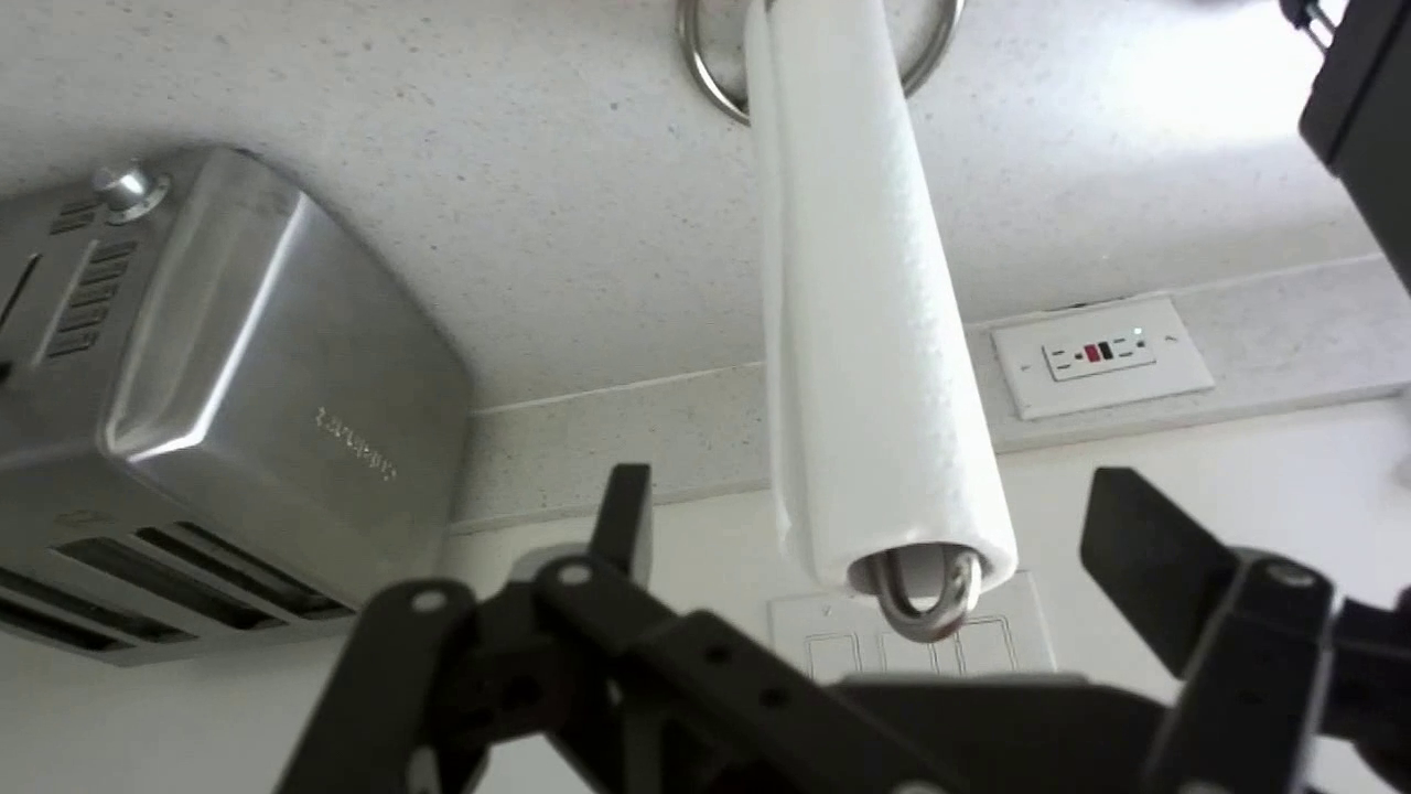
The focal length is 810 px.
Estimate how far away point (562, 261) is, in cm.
53.9
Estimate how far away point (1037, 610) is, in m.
0.505
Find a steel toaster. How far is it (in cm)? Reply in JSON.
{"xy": [237, 384], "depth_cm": 39.5}
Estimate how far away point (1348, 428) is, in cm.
53.7
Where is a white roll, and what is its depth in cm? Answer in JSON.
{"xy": [884, 470], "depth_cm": 22.7}
